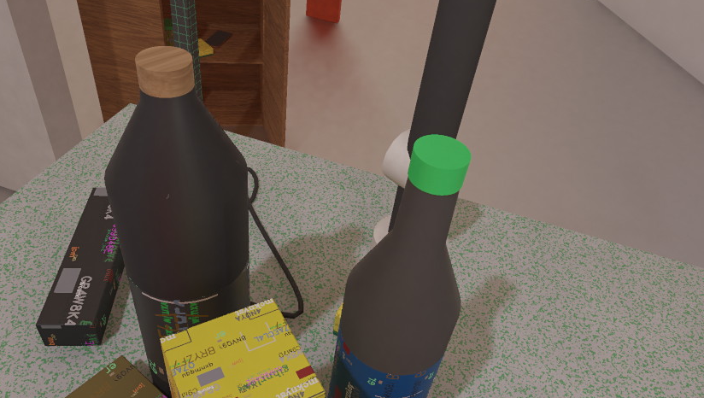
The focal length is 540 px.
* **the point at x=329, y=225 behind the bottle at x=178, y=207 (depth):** 0.344 metres.
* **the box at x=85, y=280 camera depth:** 0.519 metres.
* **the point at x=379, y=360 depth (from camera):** 0.343 metres.
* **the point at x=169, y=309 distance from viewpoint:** 0.375 metres.
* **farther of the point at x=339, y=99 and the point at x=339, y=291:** The point at x=339, y=99.
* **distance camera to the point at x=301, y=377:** 0.289 metres.
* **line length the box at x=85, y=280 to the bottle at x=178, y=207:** 0.264 metres.
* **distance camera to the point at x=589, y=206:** 2.234 metres.
